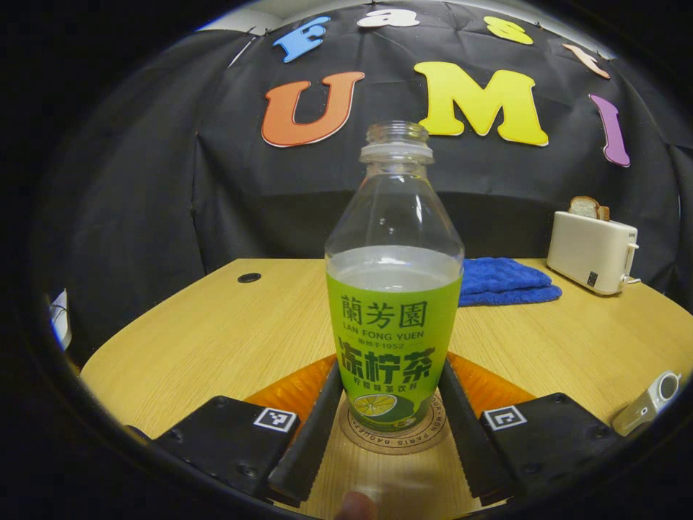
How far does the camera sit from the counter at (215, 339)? Maybe 25 cm.
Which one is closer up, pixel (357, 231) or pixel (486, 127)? Should be pixel (357, 231).
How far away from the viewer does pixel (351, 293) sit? Roughly 8 cm.
